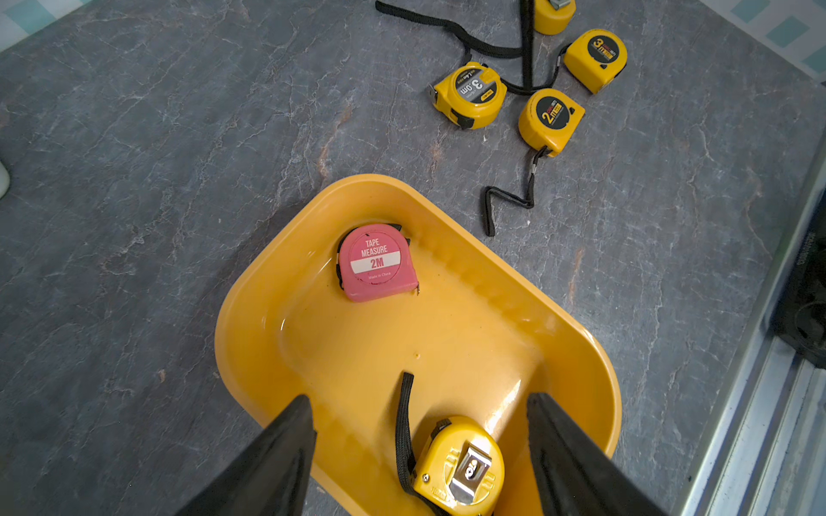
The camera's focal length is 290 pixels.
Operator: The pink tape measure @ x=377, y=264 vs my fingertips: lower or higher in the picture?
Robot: Higher
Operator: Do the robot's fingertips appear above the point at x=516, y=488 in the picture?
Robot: Yes
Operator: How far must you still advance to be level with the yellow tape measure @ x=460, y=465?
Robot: 5.3 cm
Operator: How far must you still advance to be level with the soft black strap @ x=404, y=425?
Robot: 7.2 cm
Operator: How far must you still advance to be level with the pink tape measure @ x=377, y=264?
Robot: 14.1 cm
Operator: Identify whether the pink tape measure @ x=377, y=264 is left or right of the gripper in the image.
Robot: Left
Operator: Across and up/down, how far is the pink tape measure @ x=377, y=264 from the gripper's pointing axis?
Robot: Left 3.2 cm and down 2.7 cm
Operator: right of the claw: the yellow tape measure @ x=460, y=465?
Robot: Yes
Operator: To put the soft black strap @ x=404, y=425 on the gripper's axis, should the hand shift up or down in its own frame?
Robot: Down
